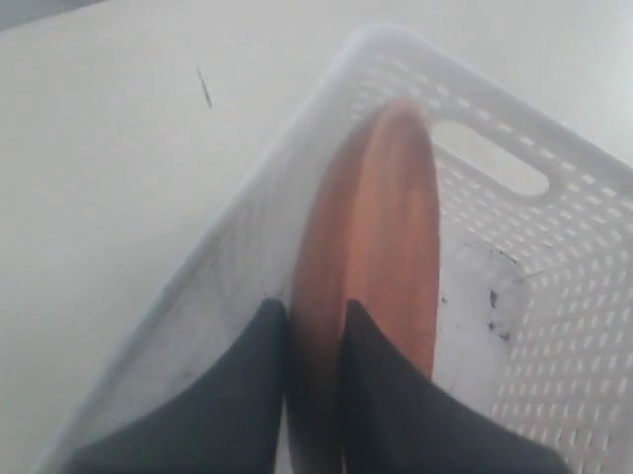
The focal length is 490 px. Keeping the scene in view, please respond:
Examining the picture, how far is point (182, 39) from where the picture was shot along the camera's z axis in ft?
0.88

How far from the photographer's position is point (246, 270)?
0.23 m

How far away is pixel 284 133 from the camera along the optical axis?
0.857ft

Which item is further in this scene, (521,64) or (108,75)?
(521,64)

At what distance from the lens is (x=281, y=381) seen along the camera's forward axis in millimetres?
94

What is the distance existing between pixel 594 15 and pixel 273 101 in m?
0.24

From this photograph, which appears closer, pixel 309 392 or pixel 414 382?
pixel 414 382

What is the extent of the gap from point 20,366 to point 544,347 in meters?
0.23

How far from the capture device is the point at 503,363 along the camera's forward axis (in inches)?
9.42

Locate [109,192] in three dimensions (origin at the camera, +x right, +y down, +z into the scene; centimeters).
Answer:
(-9.9, -1.1, 23.5)

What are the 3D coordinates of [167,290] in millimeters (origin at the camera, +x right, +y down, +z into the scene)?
(-66, 34, 221)

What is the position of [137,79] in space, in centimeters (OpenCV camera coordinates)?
(-9.2, -7.1, 25.5)

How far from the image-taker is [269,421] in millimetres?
72

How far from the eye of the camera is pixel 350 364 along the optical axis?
0.09 metres

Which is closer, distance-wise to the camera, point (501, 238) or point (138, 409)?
point (138, 409)

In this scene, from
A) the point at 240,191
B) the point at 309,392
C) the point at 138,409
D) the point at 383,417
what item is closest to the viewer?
the point at 383,417

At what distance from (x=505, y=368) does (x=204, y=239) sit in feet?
0.52

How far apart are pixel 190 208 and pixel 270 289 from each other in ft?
0.19

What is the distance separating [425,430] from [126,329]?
0.19 meters

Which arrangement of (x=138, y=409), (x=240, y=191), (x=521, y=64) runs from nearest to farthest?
(x=138, y=409)
(x=240, y=191)
(x=521, y=64)

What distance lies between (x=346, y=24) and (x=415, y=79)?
12.3cm

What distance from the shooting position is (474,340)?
0.791 feet

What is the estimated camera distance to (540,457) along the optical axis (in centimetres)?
5.5
